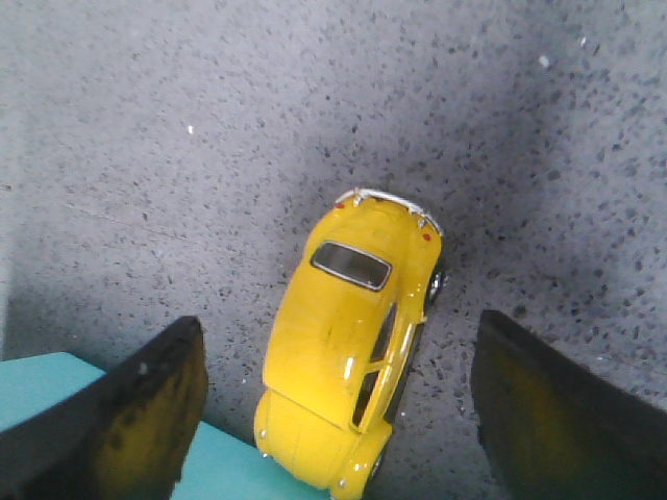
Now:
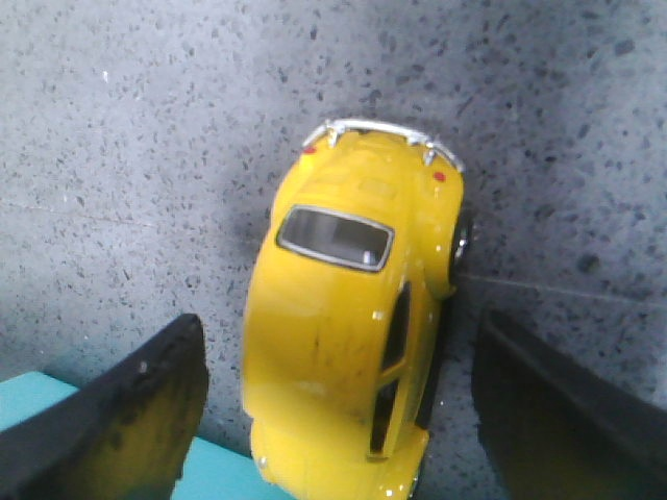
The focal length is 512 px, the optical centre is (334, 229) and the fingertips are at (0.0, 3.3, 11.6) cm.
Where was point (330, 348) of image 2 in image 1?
[338, 337]
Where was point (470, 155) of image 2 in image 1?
[449, 227]
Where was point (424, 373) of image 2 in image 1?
[396, 377]
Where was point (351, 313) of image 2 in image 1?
[356, 316]
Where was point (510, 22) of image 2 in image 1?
[485, 147]
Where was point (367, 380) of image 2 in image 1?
[359, 364]
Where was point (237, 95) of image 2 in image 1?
[290, 159]
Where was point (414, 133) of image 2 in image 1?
[413, 206]
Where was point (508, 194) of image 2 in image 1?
[471, 257]
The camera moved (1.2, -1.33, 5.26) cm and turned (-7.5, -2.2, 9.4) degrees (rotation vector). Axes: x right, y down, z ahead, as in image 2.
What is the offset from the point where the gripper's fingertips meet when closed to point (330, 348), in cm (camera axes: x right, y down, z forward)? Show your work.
In image 1: (338, 337)
Lens distortion: small
Corrected for the turn = (338, 337) rotated by (7.5, 2.2, -9.4) degrees = (369, 265)
Disparity in y = 265 - 348 = -83 px
Pixels from centre = 265 - 229 = 36 px
Depth = (focal length × move down - pixels from centre × move ahead) / disparity = (512 × (-1.33) - 36 × 5.26) / (-83) = (-680.96 - 189.36) / (-83) = -870.32 / (-83) = 10.5 cm
Right of the camera = (x - centre x) × depth / focal length = (330 - 334) × 10.5 / 512 = -0.1 cm
Down from the camera = (y - centre y) × depth / focal length = (348 - 229) × 10.5 / 512 = 2.4 cm
Offset = (right, down, depth) - fingertips = (-0.1, 2.4, 10.5) - (0.0, 3.3, 11.6) = (-0.1, -0.9, -1.1) cm
Between the fingers? maybe
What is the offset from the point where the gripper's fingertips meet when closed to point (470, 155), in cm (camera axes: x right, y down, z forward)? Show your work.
In image 1: (449, 227)
Lens distortion: small
Corrected for the turn = (449, 227) rotated by (7.5, 2.2, -9.4) degrees = (464, 139)
Disparity in y = 139 - 155 = -16 px
Pixels from centre = 139 - 229 = -90 px
Depth = (focal length × move down - pixels from centre × move ahead) / disparity = (512 × (-1.33) - (-90) × 5.26) / (-16) = (-680.96 - (-473.4)) / (-16) = -207.56 / (-16) = 13.0 cm
Right of the camera = (x - centre x) × depth / focal length = (470 - 334) × 13.0 / 512 = 3.5 cm
Down from the camera = (y - centre y) × depth / focal length = (155 - 229) × 13.0 / 512 = -1.9 cm
Offset = (right, down, depth) - fingertips = (3.5, -1.9, 13.0) - (0.0, 3.3, 11.6) = (3.5, -5.2, 1.4) cm
Between the fingers? no
